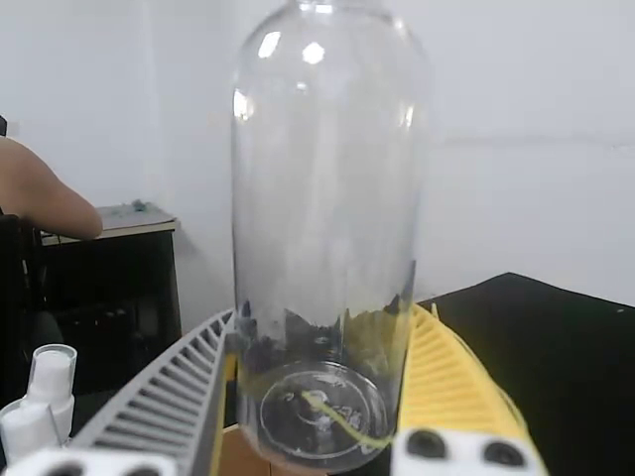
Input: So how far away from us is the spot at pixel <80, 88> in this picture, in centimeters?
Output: about 149.1 cm
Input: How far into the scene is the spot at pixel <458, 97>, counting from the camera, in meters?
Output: about 0.749 m
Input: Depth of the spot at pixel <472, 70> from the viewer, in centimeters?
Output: about 72.8 cm
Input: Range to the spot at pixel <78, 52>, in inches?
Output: about 58.1 in
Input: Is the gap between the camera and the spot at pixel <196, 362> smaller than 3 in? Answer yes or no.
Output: no
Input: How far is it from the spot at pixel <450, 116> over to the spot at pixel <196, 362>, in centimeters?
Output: about 73.4 cm
